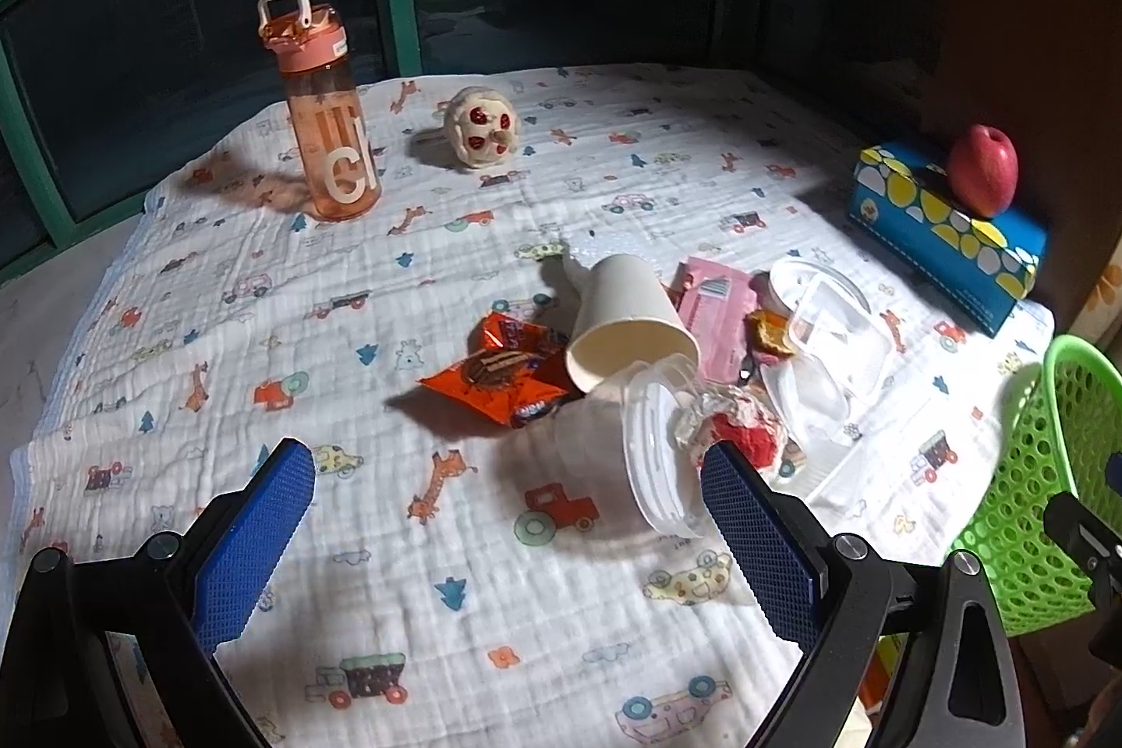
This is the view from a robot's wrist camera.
Which direction, right or left from the camera's perspective, does the orange snack wrapper travel if someone pushes it directly toward the pink packet at pixel (716, 304)?
right
Suppose the orange snack wrapper is dragged straight away from the pink packet at pixel (716, 304). Which way does it move in the camera's view, right or left?
left
